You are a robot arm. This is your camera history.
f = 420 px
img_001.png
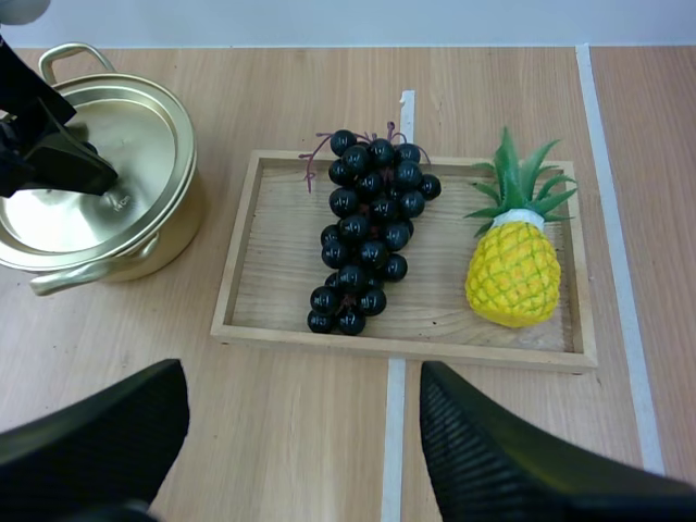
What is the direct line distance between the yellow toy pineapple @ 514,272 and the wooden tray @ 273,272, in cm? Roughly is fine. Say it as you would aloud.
Eighteen centimetres.

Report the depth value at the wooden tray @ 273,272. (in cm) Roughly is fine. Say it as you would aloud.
Thirty-three centimetres.

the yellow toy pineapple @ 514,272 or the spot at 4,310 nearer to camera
The yellow toy pineapple @ 514,272.

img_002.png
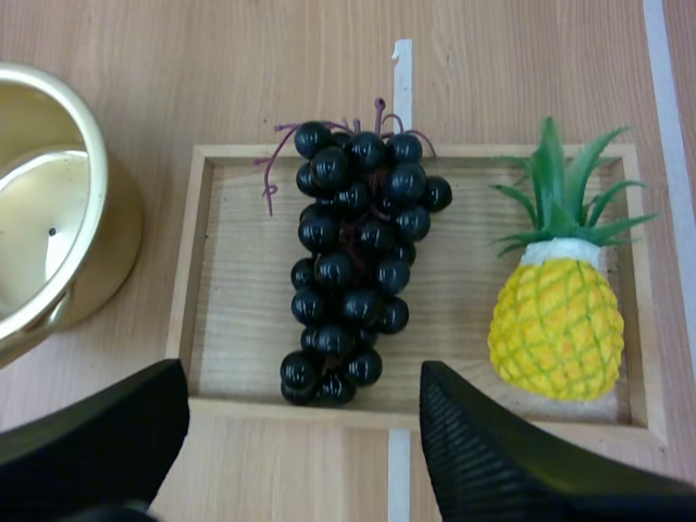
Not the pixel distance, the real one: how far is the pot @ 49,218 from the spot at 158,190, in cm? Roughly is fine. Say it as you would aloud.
Eight centimetres.

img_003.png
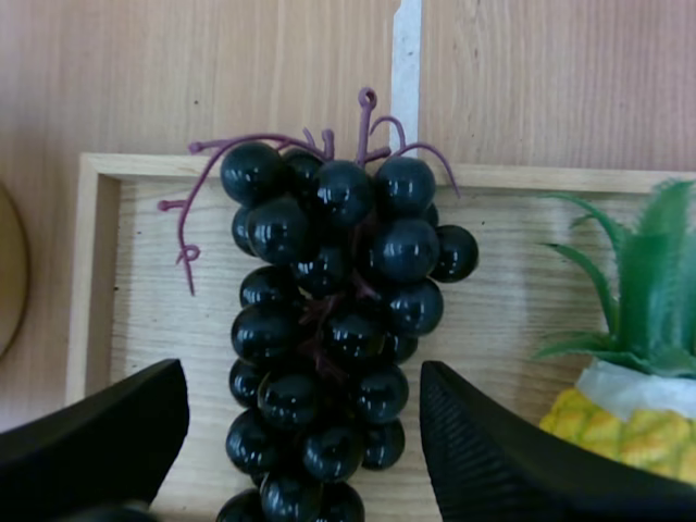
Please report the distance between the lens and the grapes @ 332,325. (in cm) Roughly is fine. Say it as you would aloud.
Thirteen centimetres.

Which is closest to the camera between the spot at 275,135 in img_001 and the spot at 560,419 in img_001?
The spot at 560,419 in img_001.

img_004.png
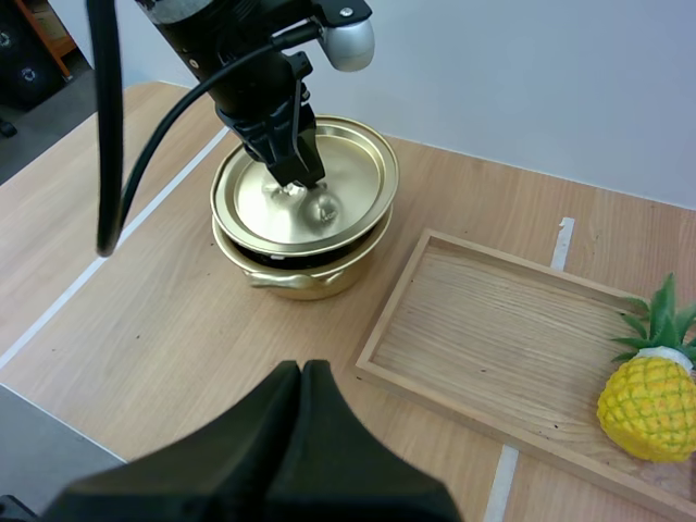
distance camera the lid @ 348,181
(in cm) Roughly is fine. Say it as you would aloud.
Thirty-seven centimetres.

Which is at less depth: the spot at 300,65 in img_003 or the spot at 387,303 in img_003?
The spot at 387,303 in img_003.

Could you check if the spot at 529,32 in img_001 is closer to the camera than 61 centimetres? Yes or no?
Yes.

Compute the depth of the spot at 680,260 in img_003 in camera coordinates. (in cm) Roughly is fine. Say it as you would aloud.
Eleven centimetres.

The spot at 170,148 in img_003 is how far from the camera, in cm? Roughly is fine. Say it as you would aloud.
Nineteen centimetres.

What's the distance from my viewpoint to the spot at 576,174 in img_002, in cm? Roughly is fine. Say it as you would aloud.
Twenty centimetres.

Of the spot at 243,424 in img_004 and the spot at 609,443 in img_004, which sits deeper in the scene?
The spot at 609,443 in img_004.

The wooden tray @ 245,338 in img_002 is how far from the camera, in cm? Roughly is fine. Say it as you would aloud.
Twenty-five centimetres.

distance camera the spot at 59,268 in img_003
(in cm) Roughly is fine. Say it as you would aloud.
Twenty centimetres.

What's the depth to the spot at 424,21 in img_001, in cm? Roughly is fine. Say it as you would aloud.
Thirty-nine centimetres.

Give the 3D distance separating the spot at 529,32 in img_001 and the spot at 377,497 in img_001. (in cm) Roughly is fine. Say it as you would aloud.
Forty-two centimetres.

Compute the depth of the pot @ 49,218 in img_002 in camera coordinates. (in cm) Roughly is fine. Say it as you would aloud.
Twenty-nine centimetres.

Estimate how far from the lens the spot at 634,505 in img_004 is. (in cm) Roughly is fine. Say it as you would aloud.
Twenty-nine centimetres.

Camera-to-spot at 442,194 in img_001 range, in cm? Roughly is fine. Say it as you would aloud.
Thirty-four centimetres.

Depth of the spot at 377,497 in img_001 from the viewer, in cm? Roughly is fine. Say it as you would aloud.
Twenty-seven centimetres.

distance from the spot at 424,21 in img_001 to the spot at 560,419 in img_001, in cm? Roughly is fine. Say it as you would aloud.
Thirty-six centimetres.

